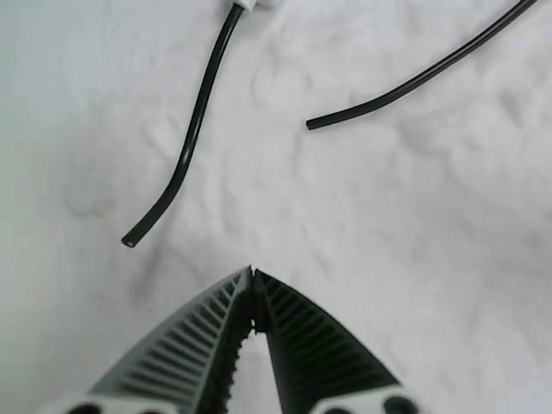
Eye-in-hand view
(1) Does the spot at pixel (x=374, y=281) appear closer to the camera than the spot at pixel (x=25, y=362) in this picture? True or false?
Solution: True
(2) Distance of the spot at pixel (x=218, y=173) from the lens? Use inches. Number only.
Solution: 6.5
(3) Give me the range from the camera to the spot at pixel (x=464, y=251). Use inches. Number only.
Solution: 5.8
